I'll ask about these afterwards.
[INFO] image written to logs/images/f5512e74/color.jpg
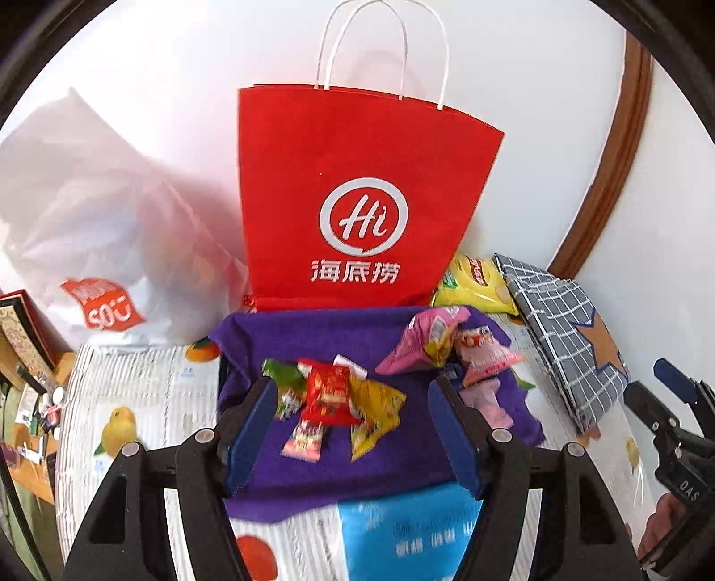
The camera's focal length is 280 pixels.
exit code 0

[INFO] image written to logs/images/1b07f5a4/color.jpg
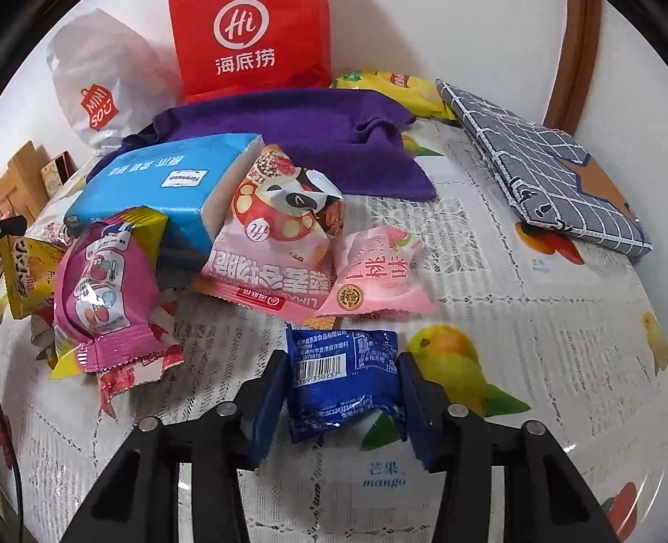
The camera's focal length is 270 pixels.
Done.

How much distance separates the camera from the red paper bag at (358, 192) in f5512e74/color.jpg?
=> That's 225 mm.
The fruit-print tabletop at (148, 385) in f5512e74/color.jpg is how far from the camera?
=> Depth: 247 mm.
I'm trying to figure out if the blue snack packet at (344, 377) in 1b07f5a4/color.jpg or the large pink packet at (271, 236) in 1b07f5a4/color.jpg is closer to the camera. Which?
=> That would be the blue snack packet.
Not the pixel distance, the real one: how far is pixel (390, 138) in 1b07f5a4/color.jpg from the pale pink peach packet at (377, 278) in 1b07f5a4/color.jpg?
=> Approximately 154 mm.
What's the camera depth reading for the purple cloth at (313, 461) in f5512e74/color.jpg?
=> The purple cloth at (313, 461) in f5512e74/color.jpg sits about 233 mm away.
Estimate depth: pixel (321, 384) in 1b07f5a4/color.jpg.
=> Maybe 99 mm.
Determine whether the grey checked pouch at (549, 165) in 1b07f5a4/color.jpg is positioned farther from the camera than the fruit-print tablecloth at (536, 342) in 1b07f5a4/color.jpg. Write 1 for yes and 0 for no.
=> 1
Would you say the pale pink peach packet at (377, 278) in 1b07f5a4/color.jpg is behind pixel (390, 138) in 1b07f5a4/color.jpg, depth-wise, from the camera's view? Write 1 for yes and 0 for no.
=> 0
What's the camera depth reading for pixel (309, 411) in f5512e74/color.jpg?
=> It's 228 mm away.
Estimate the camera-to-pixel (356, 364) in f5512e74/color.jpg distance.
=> Roughly 316 mm.
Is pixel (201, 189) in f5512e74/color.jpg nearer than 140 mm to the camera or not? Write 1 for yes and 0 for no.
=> 0
